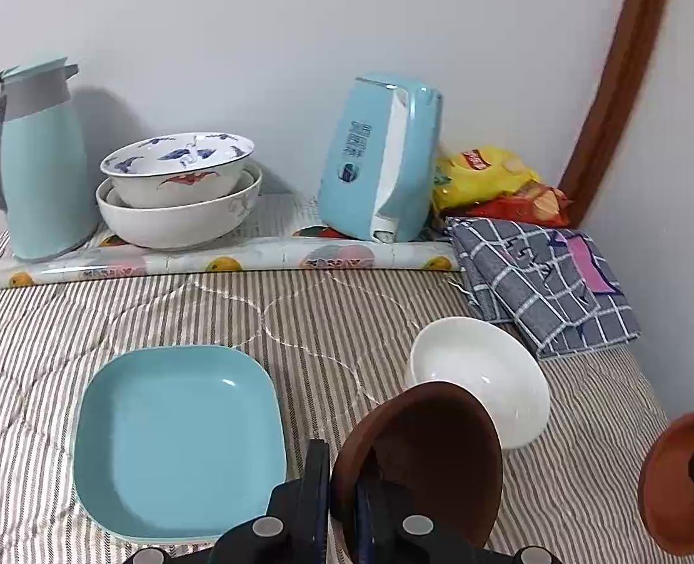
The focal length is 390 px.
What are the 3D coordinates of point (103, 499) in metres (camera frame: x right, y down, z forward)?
(-0.155, 0.129, 0.177)

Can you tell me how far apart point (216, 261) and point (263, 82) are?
266 millimetres

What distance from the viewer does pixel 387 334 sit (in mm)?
374

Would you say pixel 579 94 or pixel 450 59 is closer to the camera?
pixel 450 59

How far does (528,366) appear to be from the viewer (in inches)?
11.68

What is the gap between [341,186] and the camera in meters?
0.45

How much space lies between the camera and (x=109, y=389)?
0.779ft

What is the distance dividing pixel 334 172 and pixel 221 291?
19.7 centimetres

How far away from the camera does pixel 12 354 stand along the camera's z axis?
0.27 metres

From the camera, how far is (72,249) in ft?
1.28

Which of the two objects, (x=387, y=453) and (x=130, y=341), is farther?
(x=130, y=341)

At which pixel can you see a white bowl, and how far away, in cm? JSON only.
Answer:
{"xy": [476, 376], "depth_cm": 31.7}

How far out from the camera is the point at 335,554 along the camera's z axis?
0.20 m

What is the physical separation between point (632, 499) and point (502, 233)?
1.122 feet

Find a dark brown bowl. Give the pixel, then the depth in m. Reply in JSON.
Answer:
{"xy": [432, 457], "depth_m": 0.125}

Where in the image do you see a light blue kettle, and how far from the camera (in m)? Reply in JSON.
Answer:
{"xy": [382, 157], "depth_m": 0.417}

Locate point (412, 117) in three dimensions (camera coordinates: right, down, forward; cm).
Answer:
(6.5, -16.7, 35.6)

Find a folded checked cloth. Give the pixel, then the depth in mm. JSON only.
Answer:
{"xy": [545, 282], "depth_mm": 441}

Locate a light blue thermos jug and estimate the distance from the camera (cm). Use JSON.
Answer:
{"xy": [39, 157], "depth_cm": 30.8}

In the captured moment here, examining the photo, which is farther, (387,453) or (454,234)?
(454,234)

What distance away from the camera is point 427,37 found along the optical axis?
1.549 feet

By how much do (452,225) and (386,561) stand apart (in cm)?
42.6
